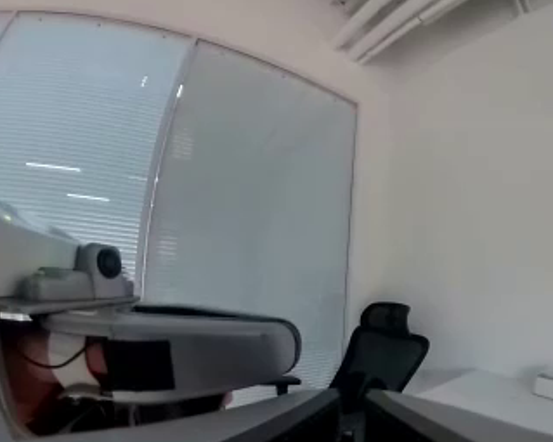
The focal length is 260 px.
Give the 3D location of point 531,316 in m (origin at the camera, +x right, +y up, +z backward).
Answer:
(1.046, -0.377, -0.705)

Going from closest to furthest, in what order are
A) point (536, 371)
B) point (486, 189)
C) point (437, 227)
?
point (536, 371) < point (486, 189) < point (437, 227)

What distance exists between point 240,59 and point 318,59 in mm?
545

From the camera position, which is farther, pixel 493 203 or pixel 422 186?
pixel 422 186

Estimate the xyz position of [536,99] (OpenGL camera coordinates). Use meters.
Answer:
(1.168, 0.658, -0.822)

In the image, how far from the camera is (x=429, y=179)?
4.611 ft

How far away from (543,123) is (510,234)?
56.4 centimetres

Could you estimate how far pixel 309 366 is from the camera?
136.7 cm

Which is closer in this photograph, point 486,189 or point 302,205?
point 486,189

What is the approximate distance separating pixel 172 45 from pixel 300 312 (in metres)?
1.664

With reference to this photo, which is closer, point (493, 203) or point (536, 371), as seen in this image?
point (536, 371)

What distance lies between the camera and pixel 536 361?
24.70 inches

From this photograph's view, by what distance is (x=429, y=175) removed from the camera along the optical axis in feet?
4.630

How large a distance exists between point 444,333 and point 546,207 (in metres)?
0.826

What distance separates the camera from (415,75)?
1.663 m

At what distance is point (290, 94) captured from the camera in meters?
1.594

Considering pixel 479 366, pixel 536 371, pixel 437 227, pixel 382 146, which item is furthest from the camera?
pixel 382 146

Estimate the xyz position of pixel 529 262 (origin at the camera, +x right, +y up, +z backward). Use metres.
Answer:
(1.064, -0.144, -0.770)

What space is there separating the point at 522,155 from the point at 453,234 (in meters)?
0.545

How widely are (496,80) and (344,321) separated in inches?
66.37

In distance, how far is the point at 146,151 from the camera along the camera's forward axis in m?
1.290

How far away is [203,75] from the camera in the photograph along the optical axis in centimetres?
143.2

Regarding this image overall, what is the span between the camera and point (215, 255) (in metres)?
1.317
